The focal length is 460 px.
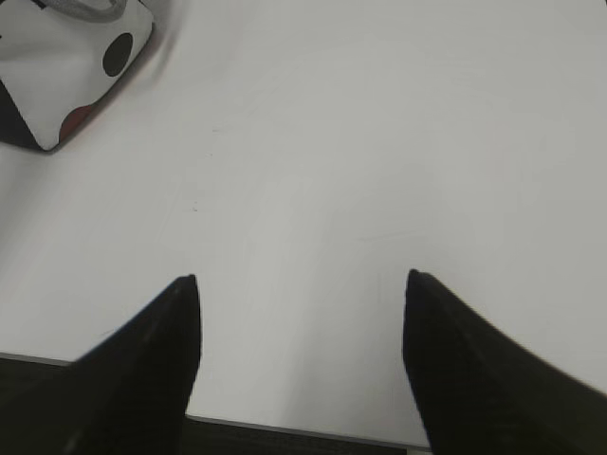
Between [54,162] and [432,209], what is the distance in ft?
1.18

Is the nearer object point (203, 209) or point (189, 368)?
point (189, 368)

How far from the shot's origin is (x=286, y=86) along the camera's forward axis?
50.7 centimetres

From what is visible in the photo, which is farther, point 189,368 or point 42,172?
point 42,172

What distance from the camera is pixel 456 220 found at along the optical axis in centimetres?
40.0

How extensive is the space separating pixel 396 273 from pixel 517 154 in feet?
0.57

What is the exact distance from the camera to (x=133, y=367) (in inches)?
3.08

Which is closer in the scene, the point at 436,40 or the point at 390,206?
the point at 390,206

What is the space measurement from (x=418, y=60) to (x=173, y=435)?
499 mm

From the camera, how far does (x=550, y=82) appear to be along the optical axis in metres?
0.49

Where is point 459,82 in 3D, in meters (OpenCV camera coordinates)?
(0.164, -0.135, 0.499)

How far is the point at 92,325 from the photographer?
1.181 feet

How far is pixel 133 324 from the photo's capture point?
0.305 feet

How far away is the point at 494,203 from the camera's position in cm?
40.7

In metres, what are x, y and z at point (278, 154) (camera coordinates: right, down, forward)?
(-0.027, -0.053, 0.451)

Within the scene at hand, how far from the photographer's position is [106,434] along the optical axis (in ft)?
0.22

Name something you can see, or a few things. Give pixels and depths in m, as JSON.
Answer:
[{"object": "white panel", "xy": [66, 66], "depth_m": 0.432}]

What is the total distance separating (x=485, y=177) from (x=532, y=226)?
0.06 m
